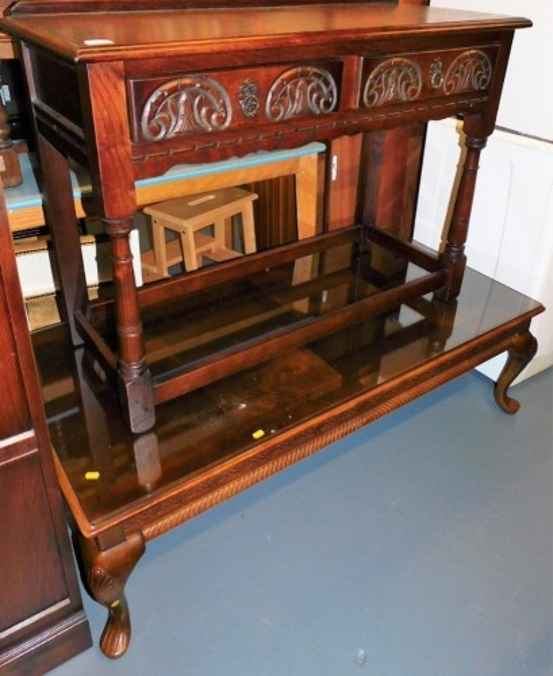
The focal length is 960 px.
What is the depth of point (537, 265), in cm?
284.0
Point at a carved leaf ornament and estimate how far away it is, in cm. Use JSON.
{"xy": [185, 108], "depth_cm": 187.9}
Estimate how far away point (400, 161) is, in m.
3.18
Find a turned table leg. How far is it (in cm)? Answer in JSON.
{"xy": [461, 221], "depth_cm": 260.3}
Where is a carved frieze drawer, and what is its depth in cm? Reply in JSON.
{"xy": [230, 99], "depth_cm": 192.2}
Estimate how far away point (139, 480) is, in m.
2.07
